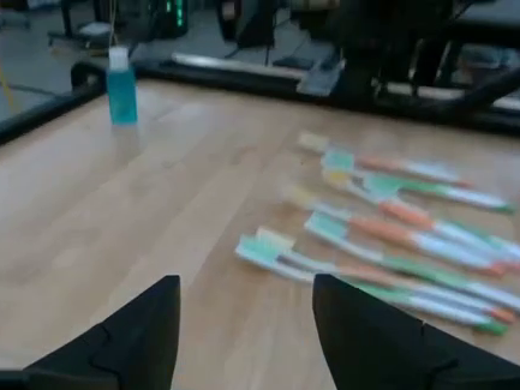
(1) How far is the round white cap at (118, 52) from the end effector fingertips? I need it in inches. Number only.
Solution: 17.6
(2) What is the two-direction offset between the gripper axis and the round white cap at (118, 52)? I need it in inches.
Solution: left 4.8; up 3.4
